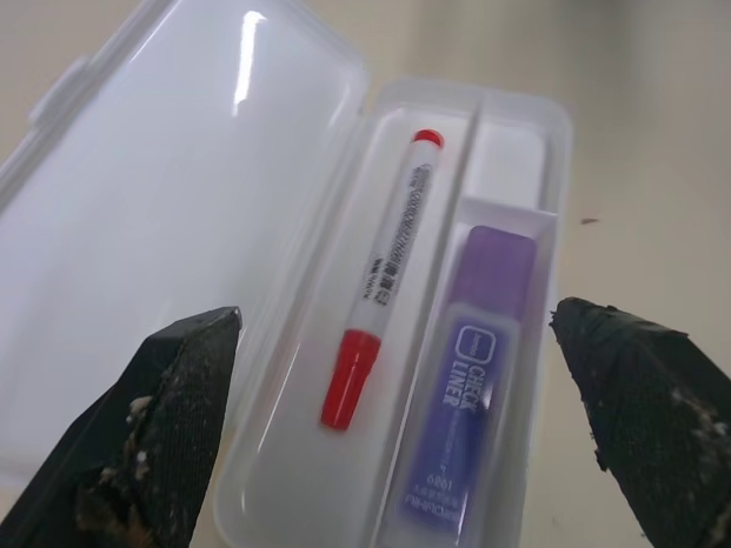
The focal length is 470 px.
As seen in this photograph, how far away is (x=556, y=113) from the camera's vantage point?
0.22 meters

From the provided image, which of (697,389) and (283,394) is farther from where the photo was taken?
(283,394)

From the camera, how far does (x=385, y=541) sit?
14.1cm

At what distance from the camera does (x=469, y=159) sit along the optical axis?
20.8cm

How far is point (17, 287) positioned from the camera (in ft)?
0.43

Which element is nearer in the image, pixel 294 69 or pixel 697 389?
pixel 697 389

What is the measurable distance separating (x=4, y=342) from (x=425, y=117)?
0.18m

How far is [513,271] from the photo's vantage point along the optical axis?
0.569 ft

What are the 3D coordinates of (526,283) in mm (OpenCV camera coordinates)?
(60, 4, 172)

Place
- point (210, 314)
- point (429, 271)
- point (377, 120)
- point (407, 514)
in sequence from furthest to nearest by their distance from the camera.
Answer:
point (377, 120), point (429, 271), point (407, 514), point (210, 314)

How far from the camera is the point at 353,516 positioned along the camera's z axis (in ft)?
0.48

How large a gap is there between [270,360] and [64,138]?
9.8cm

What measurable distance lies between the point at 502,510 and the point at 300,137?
16.0cm

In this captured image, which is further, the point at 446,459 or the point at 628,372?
the point at 446,459

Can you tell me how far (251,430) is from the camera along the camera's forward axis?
157mm

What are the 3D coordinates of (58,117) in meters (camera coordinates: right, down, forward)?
(-0.097, -0.050, 0.146)

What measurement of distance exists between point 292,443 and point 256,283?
0.194 feet

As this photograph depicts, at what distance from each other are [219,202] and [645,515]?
15.3cm

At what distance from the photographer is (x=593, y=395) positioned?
88mm

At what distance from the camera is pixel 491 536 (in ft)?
0.46

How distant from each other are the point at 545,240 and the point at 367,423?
0.10 metres

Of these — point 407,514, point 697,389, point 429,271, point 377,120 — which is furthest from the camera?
point 377,120

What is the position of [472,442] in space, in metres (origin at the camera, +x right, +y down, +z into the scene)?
(0.033, 0.052, 0.142)
